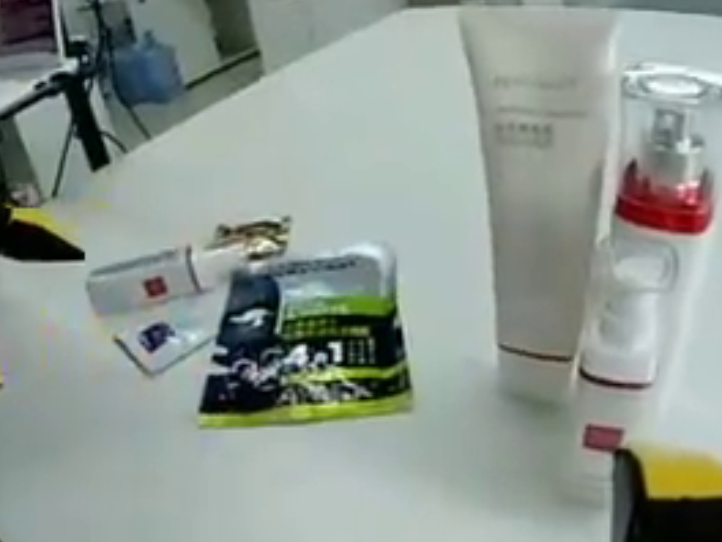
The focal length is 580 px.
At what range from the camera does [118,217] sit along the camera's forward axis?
1.751 ft

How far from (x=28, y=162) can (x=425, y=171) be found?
188.4cm

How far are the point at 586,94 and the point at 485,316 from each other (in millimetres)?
176

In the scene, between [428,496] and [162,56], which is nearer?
[428,496]

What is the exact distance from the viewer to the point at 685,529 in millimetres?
75

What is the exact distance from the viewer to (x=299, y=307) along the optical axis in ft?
1.219

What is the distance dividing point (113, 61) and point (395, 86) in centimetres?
345.9

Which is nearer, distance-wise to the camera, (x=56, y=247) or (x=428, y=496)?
(x=428, y=496)

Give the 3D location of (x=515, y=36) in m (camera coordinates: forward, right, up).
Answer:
(0.191, 0.058, 0.083)

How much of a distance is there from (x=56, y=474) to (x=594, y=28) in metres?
0.336

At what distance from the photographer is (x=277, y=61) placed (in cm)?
308.2

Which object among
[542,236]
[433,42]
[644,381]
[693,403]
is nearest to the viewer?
[644,381]

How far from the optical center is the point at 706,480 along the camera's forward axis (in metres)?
0.085

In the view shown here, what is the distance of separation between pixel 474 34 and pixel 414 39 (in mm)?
798

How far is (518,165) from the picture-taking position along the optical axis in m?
0.217

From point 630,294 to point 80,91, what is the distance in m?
0.833

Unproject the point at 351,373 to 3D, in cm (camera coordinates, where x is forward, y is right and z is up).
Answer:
(31.6, -0.5, -5.7)

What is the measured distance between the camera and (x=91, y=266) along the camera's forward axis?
0.462 m

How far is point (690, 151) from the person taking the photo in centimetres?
17.3

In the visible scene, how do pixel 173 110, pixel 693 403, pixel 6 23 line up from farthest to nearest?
pixel 173 110, pixel 6 23, pixel 693 403

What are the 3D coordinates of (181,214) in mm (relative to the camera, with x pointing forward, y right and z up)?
(516, -166, 51)

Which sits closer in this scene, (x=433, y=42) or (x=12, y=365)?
(x=12, y=365)

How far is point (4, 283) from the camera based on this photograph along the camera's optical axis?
460 mm
